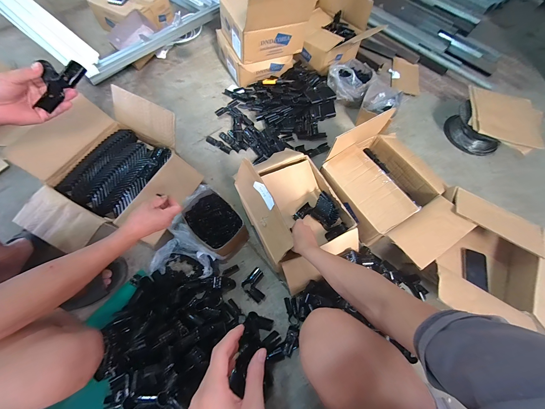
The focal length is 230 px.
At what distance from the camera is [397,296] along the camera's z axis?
0.389 meters

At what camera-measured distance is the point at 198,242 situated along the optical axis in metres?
0.742

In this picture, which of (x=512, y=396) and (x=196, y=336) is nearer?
(x=512, y=396)

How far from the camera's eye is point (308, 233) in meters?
0.641

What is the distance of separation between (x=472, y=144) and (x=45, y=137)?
165.5 centimetres

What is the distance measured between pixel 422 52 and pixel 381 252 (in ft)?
3.767

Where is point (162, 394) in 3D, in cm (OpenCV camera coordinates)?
(-25.2, 43.6, 53.0)

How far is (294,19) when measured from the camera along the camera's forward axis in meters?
0.951

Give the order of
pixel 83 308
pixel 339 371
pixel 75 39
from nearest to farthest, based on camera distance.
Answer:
1. pixel 339 371
2. pixel 83 308
3. pixel 75 39

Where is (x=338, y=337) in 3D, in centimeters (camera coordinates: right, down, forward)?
(9.8, 19.9, 34.7)

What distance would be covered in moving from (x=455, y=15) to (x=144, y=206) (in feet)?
6.316

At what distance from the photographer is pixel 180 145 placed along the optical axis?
0.995 meters

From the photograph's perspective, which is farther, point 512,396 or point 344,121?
point 344,121

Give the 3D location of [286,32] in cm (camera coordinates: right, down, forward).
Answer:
(6.0, -73.4, 98.5)

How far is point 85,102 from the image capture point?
791mm

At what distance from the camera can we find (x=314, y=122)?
103.3 centimetres

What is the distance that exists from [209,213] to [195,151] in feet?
1.071

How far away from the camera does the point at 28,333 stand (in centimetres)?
39.3

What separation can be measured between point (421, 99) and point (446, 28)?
0.524 metres

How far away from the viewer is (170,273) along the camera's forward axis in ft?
2.500

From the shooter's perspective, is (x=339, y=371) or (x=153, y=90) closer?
(x=339, y=371)

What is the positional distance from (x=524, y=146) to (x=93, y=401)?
5.561ft

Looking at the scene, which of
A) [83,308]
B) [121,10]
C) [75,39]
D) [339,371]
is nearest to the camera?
[339,371]
